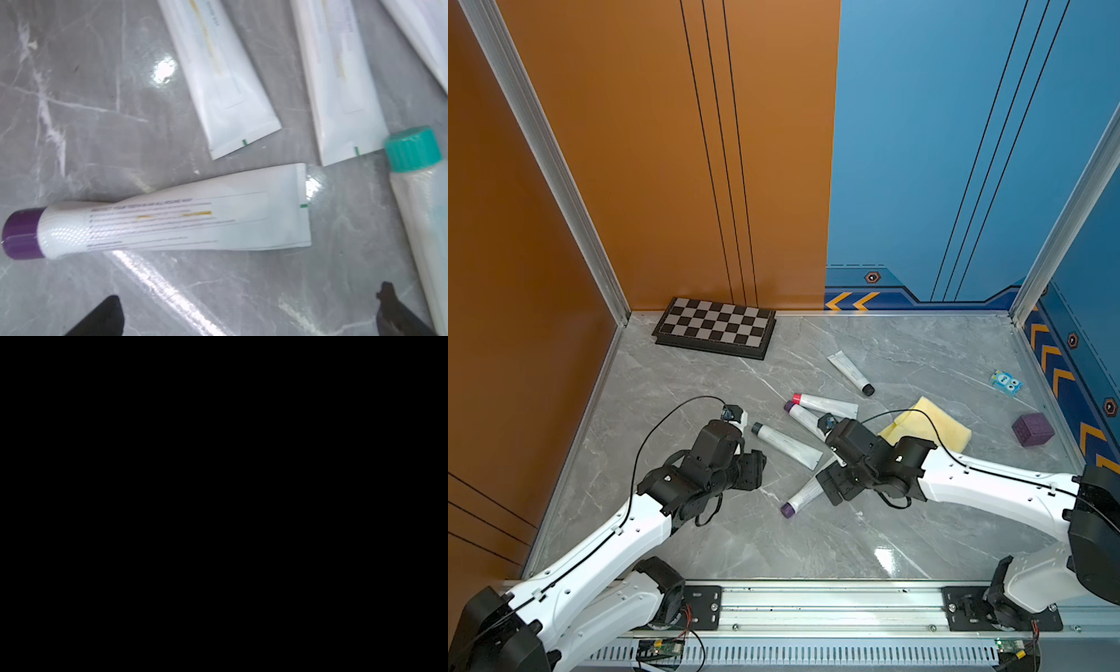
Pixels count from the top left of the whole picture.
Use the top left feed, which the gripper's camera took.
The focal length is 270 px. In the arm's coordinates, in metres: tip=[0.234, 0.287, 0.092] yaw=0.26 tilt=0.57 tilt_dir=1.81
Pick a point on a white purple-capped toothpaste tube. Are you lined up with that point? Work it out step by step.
White purple-capped toothpaste tube: pixel (166, 217)
Going straight down, the gripper lands at: (250, 253)
Error right in the picture ≈ -0.052 m
Error up in the picture ≈ 0.022 m
Picture right, in the arm's axes = (cos(yaw), sin(yaw)) = (cos(0.26), sin(0.26)) = (0.966, 0.257)
Picture up, in the arm's axes = (-sin(yaw), cos(yaw)) = (-0.257, 0.966)
Move = error right × picture right + error up × picture up = -0.052 × (0.966, 0.257) + 0.022 × (-0.257, 0.966) = (-0.056, 0.008) m
Target = tip + move = (0.234, 0.287) + (-0.056, 0.008) = (0.178, 0.295) m
Distance to move = √((-0.056)² + 0.008²) = 0.057 m
Lined up (within 0.02 m)? 0.057 ≥ 0.02, so no
